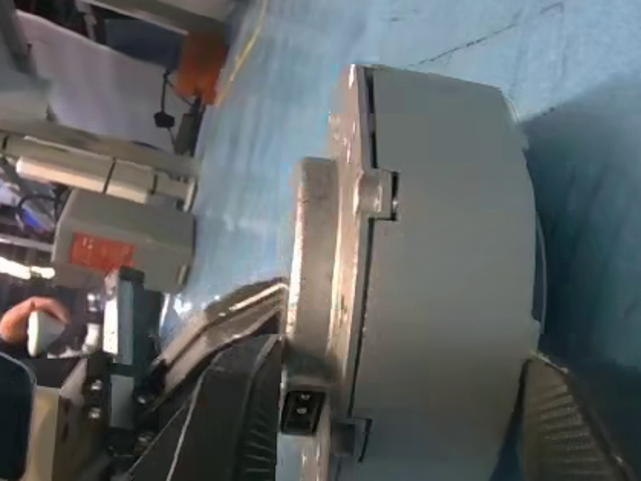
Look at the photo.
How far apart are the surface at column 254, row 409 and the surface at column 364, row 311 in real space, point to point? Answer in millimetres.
Roughly 23 millimetres in a straight line.
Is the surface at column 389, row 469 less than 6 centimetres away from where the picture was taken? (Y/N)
N.
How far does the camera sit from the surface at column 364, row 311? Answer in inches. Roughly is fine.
Roughly 3 inches.
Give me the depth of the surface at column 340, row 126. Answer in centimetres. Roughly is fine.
Approximately 12 centimetres.
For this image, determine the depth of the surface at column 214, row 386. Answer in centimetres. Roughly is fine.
Roughly 8 centimetres from the viewpoint.
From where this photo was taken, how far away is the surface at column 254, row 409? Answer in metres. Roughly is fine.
Approximately 0.08 metres.
